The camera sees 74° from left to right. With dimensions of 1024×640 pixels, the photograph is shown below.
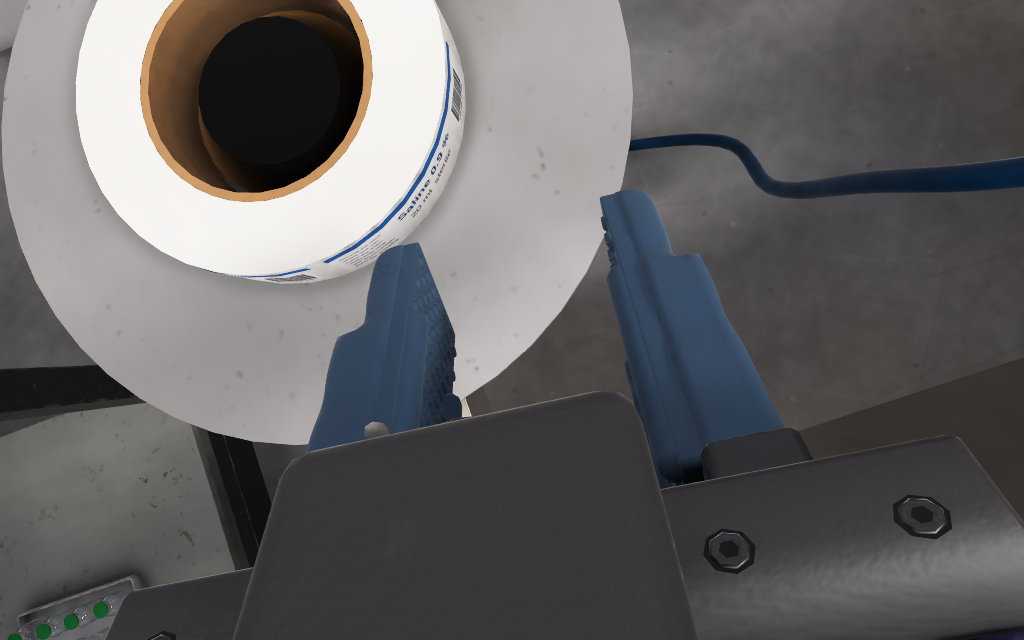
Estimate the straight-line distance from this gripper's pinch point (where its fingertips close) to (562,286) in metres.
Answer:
0.09

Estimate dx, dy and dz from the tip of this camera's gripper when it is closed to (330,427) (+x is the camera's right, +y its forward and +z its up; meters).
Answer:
(-0.031, -0.049, -0.029)

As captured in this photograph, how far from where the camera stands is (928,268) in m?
1.10

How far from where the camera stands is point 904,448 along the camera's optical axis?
0.228 ft

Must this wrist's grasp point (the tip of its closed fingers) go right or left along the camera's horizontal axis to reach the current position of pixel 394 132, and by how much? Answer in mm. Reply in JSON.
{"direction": "left", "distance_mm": 40}

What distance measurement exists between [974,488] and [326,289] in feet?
0.73

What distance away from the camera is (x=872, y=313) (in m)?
1.10

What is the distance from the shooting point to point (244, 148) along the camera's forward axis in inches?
9.31

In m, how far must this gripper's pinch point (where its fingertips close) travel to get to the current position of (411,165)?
0.08

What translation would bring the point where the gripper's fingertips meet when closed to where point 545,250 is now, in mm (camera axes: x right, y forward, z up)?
(10, 85, 13)

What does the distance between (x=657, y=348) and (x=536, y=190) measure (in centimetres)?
14.9

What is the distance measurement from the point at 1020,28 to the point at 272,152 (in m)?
1.30

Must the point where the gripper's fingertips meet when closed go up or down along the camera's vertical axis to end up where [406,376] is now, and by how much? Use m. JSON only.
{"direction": "down", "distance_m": 0.021}

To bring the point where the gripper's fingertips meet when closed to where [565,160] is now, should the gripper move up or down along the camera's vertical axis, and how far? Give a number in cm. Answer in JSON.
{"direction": "up", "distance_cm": 4.5}

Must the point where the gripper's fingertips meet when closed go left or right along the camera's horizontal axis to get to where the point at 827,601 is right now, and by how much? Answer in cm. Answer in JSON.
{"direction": "right", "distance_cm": 2.5}

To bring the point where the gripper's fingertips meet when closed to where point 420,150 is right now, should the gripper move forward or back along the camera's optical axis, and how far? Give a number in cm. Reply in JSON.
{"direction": "forward", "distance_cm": 6.0}

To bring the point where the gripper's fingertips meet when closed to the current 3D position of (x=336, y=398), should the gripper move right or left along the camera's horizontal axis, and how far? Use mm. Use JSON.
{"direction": "left", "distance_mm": 32}

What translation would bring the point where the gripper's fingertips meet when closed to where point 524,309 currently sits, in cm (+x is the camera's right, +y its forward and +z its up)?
(0.2, 8.6, -0.8)

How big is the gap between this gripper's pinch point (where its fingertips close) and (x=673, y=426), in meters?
0.07

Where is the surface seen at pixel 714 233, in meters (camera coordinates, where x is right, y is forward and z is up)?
(0.338, 1.142, 0.145)
